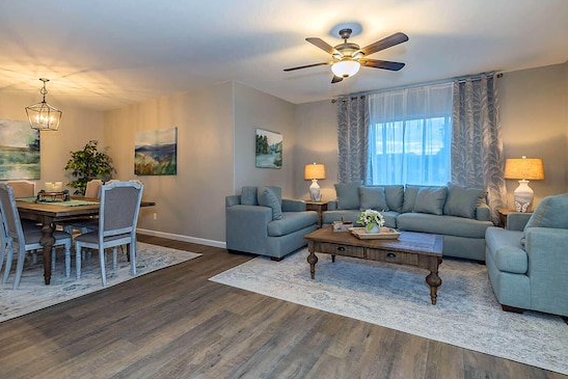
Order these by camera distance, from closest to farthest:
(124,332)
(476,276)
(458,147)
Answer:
1. (124,332)
2. (476,276)
3. (458,147)

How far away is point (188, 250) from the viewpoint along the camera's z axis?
4.31m

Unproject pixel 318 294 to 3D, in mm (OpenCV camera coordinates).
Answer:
(323, 988, 2708)

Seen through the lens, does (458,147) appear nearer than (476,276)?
No

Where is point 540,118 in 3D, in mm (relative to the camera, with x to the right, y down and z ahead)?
(3529, -972, 3963)

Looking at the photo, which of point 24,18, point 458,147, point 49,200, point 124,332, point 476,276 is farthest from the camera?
point 458,147

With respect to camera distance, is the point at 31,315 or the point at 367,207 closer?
the point at 31,315

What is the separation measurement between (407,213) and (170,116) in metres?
4.21

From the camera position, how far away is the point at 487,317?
88.1 inches

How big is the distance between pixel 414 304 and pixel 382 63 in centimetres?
232

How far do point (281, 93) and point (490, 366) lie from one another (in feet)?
15.2

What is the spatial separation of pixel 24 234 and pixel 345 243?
335 cm

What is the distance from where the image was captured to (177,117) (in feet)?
16.4

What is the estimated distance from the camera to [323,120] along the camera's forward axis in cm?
565

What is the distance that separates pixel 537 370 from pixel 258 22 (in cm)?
325

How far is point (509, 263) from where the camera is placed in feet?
7.46

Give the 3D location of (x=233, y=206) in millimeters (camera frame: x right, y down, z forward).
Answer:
(-731, 239, 4164)

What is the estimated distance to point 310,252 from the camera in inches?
121

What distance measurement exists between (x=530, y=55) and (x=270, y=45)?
3.16 m

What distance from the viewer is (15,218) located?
2.82 m

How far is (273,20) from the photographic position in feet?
8.67

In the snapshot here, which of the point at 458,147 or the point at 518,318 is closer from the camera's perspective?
the point at 518,318

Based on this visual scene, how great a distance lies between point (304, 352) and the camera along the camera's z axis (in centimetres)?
182
